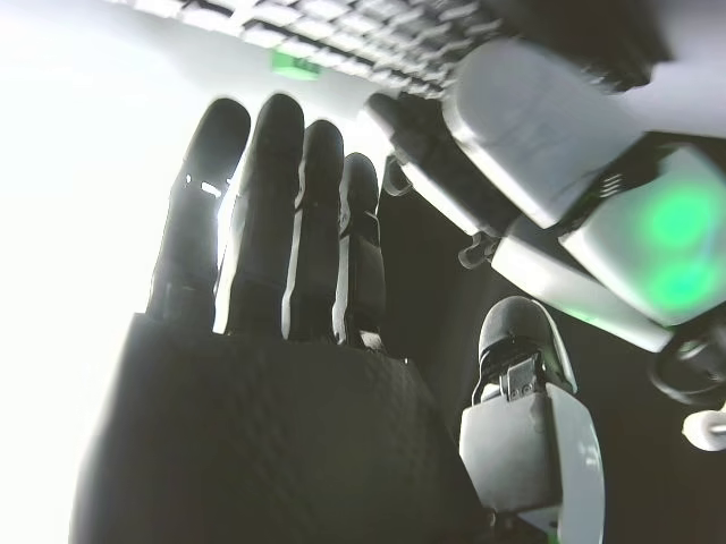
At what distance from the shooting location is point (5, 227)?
31.7 centimetres
